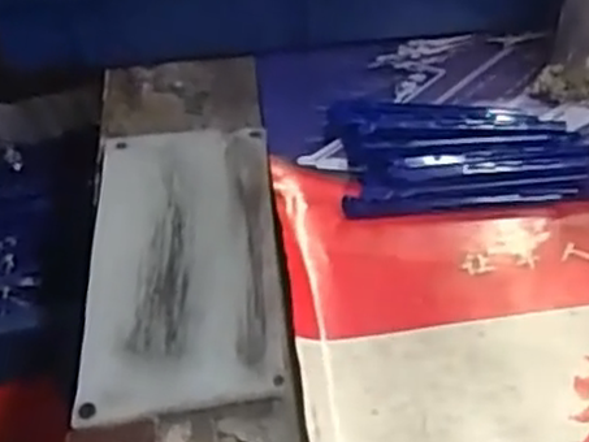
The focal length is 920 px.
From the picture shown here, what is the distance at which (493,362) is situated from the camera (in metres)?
0.432

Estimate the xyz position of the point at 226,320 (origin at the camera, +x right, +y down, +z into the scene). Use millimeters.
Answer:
(-32, 48, 454)

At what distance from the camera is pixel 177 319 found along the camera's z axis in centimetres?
45.8

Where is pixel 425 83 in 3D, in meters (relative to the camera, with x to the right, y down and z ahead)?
(0.088, -0.092, 0.606)

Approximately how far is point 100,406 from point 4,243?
323 mm

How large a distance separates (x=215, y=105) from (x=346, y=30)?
0.107 meters

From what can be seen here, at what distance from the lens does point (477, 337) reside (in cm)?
44.4

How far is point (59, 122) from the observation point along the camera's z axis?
0.837 m

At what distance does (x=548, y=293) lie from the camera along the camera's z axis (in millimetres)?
458

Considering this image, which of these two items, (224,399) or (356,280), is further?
(356,280)

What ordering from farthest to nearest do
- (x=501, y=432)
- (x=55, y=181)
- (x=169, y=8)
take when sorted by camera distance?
(x=55, y=181) > (x=169, y=8) > (x=501, y=432)

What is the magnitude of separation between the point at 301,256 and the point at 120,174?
12.7 cm

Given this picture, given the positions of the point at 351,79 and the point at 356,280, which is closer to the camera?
the point at 356,280

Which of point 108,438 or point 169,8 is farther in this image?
point 169,8

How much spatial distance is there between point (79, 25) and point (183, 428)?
0.998 ft

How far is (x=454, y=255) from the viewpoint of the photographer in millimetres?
484

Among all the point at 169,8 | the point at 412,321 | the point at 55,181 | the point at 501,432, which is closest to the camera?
the point at 501,432

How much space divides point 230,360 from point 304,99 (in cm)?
22.7

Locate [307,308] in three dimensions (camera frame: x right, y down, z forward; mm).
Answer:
(7, 43, 463)

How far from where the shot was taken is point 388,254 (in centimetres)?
49.4

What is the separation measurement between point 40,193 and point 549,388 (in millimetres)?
469

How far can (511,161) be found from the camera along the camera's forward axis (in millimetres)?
521

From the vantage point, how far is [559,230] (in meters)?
0.494
